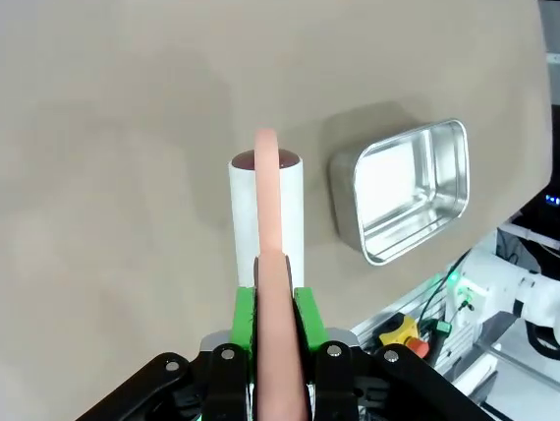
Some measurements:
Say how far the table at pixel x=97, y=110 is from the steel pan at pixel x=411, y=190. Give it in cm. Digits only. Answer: 36.5
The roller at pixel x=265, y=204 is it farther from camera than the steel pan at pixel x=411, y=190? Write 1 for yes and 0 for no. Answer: 0
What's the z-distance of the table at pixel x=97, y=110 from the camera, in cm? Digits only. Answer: 24.9
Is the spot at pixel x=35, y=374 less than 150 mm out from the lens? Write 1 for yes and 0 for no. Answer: 0
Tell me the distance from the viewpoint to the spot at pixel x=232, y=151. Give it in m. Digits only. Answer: 0.313
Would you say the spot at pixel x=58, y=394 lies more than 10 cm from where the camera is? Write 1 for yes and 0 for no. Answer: 1
